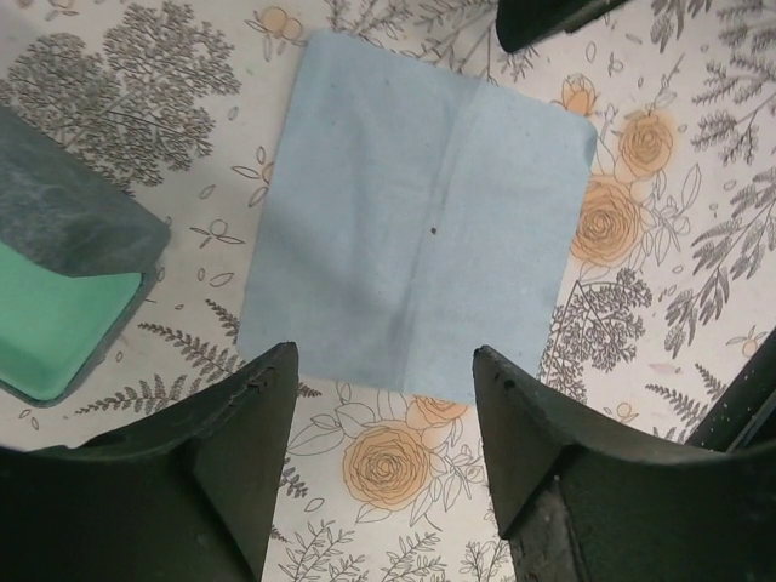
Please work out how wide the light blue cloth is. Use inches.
5.3

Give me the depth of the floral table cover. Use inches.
7.3

